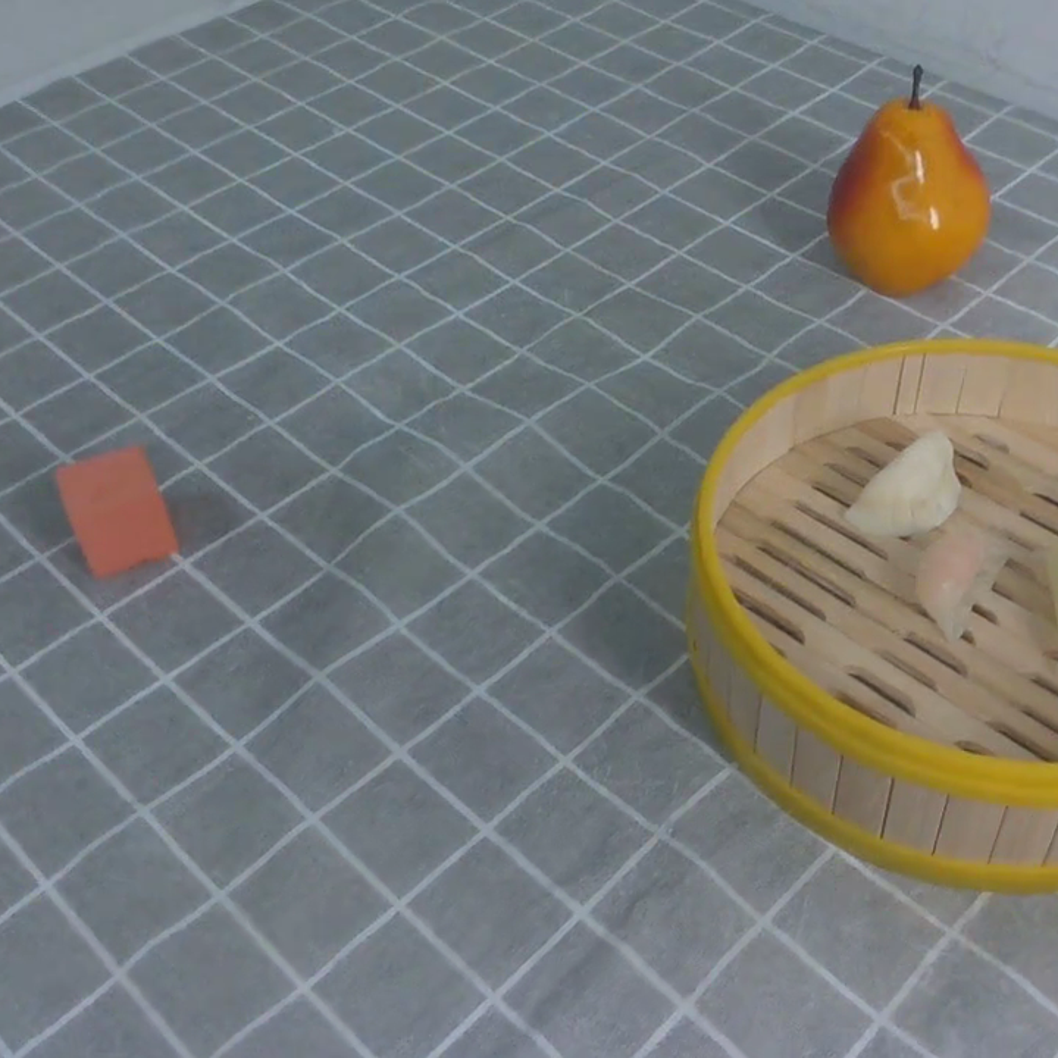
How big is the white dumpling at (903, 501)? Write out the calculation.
Physical span ~ 4.8 cm
Edges: (869, 532), (953, 459)
Apparent span = sqrt((953 - 869)**2 + (532 - 459)**2) = 111 px
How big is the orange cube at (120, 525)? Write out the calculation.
Physical span ~ 4.8 cm
Edges: (98, 456), (134, 566)
Apparent span = sqrt((134 - 98)**2 + (566 - 456)**2) = 116 px
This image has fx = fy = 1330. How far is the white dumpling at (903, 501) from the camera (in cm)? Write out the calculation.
Depth = focal length * physical span / apparent span = 1330 * 4.8 / 111 = 57.5 cm
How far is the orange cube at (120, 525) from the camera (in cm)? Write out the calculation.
Depth = focal length * physical span / apparent span = 1330 * 4.8 / 116 = 55.0 cm
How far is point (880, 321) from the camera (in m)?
0.671
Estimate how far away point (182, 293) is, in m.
0.715
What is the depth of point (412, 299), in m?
0.700
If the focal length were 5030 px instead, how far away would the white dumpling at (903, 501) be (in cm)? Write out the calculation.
Depth = focal length * physical span / apparent span = 5030 * 4.8 / 111 = 217.5 cm
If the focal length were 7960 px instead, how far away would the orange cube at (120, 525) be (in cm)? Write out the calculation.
Depth = focal length * physical span / apparent span = 7960 * 4.8 / 116 = 329.4 cm
